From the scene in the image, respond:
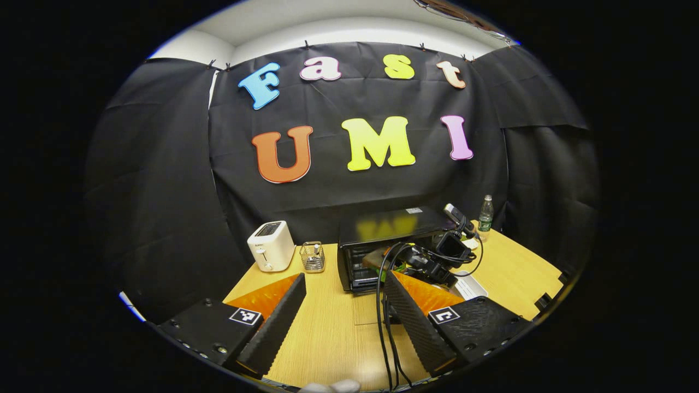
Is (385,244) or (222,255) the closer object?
(385,244)

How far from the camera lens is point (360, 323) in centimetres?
33.7

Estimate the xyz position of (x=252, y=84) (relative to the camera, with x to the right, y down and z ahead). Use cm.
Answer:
(-58.4, -80.6, 71.5)

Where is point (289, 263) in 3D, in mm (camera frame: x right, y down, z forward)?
(-236, 294, 638)

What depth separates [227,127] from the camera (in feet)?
2.44

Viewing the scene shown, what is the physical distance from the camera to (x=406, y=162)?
840 millimetres

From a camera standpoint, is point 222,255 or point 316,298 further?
point 222,255

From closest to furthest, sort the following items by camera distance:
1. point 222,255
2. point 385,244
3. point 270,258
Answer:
point 385,244, point 270,258, point 222,255

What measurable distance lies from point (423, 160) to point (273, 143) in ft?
2.57

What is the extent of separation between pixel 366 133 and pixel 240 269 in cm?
112.6

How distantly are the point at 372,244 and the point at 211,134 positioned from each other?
3.517ft

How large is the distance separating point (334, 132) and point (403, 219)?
0.58 m

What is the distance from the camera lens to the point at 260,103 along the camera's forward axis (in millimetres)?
754

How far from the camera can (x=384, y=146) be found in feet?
2.72

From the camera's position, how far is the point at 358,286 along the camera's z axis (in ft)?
1.49

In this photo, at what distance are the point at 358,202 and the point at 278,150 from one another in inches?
19.90

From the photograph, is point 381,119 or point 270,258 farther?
point 381,119

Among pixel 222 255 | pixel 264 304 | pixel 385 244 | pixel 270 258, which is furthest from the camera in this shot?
pixel 222 255

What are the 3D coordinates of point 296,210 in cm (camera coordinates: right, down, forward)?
(-25.6, 6.2, 84.8)

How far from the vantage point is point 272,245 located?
1.815 feet

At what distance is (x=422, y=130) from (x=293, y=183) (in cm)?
75.4

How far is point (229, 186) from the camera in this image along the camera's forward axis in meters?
0.79

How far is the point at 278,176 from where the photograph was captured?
0.82 metres
